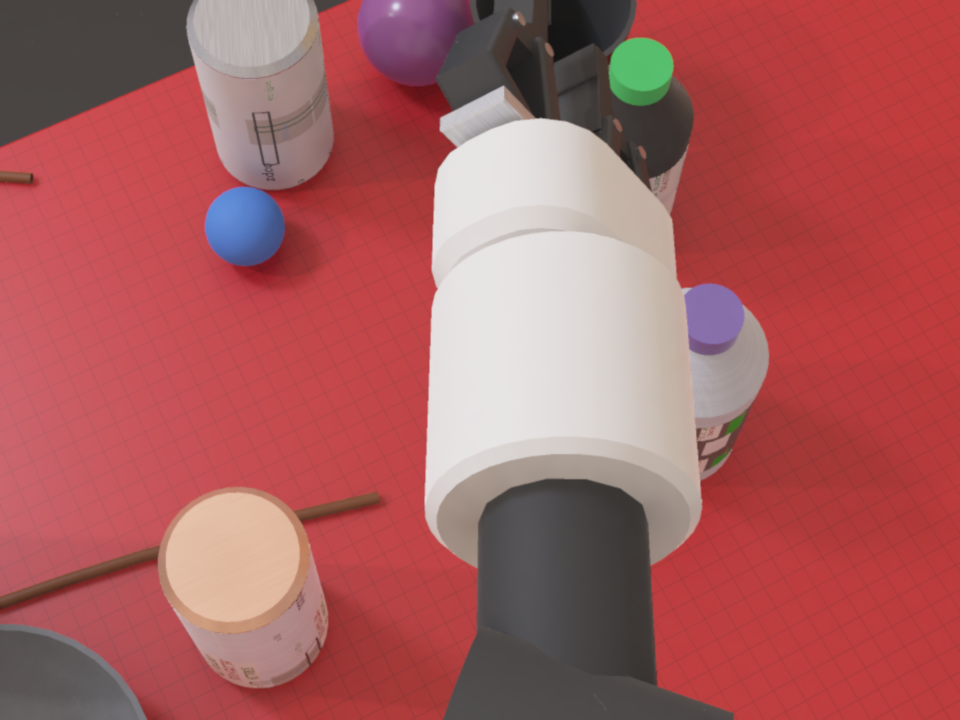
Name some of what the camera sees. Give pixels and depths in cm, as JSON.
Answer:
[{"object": "ball", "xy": [244, 226], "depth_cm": 86.4}]

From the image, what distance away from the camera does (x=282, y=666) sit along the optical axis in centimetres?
77.5

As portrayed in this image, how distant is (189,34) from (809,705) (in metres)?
0.46

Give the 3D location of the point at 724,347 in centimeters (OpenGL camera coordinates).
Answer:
(11.0, 0.6, -73.7)

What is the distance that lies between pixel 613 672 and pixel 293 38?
1.676ft

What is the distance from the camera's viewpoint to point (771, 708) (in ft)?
2.65

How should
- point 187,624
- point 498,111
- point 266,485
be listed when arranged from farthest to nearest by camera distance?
point 266,485, point 187,624, point 498,111

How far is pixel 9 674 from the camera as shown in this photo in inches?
31.16

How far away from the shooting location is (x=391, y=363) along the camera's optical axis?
87.8cm

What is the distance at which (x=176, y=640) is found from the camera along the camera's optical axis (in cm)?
81.7

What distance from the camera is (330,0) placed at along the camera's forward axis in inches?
76.31

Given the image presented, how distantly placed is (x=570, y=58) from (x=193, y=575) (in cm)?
29.7

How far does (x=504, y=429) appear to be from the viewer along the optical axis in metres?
0.40

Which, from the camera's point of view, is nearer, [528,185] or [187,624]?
[528,185]

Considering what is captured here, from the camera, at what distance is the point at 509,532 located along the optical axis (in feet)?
1.31

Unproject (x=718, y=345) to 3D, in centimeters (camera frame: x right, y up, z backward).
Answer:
(10.7, 0.7, -73.2)

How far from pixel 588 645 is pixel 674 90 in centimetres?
47.9

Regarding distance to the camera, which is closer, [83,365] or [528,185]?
[528,185]
